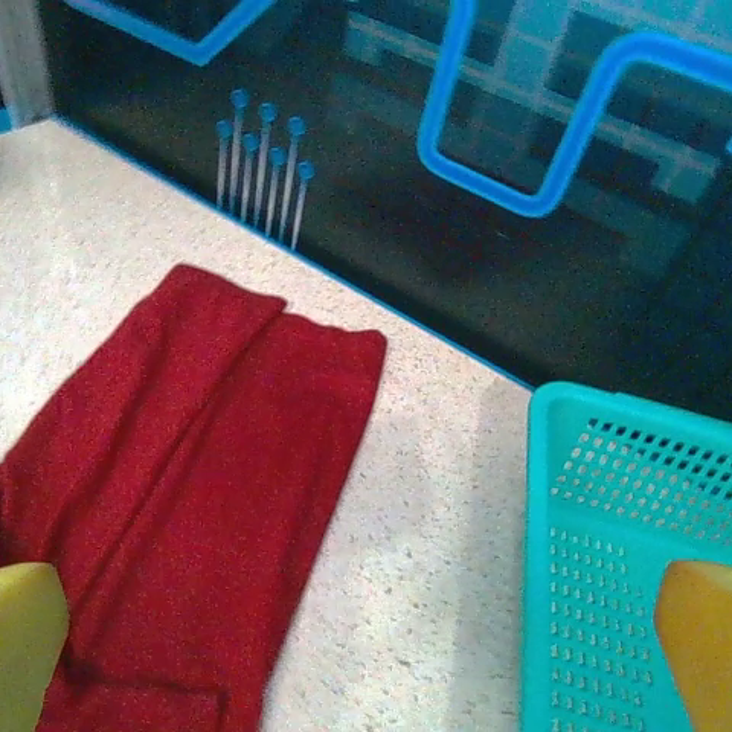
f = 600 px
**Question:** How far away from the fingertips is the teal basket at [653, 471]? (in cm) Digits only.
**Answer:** 40.8

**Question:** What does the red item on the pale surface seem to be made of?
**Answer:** It seems to be made of soft fabric.

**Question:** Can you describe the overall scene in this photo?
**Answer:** A folded red cloth lies on a pale speckled surface, with a teal perforated basket to its right. Behind them is a dark panel decorated with bright blue lines and a circuit-like pattern. Yellow-orange gripper tips show at the lower left and right edges.

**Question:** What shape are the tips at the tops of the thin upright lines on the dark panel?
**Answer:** Round, like small circles

